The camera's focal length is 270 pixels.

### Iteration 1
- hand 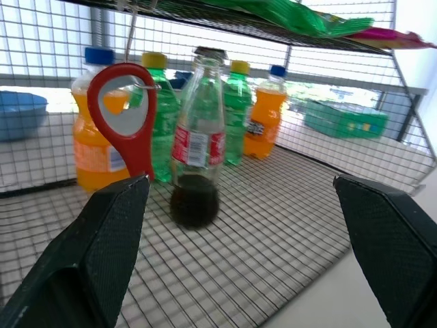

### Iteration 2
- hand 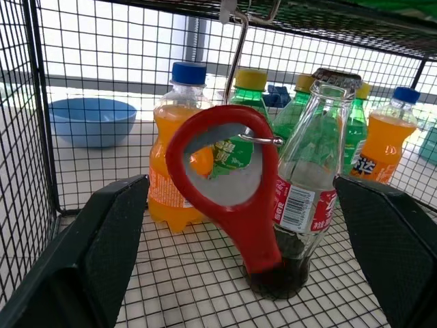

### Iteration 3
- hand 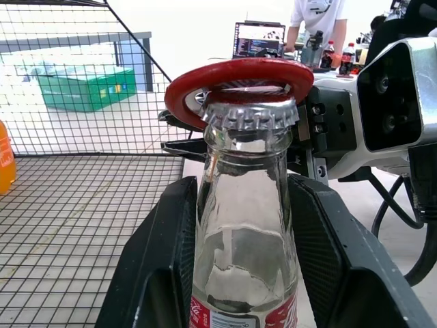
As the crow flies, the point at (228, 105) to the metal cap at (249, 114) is 0.007 meters.
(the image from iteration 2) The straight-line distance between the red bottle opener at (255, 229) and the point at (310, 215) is 0.064 meters.
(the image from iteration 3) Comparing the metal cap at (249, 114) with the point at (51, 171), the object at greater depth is the point at (51, 171).
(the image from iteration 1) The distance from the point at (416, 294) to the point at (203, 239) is 0.222 meters.
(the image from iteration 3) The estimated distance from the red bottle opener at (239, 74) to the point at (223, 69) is 0.004 meters.
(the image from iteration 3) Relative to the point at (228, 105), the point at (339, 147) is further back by 0.065 meters.
